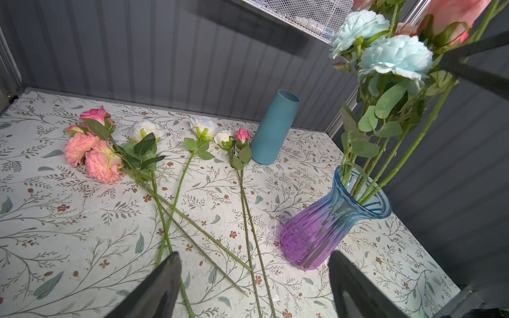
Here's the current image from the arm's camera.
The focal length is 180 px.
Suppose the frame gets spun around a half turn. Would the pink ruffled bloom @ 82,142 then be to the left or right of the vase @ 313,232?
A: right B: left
A
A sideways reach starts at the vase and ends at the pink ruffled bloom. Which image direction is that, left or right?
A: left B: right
A
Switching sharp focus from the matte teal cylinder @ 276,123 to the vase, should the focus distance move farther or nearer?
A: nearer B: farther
A
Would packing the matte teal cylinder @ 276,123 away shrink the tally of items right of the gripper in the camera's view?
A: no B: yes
B
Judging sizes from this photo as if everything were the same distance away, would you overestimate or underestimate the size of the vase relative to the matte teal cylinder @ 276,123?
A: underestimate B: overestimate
B
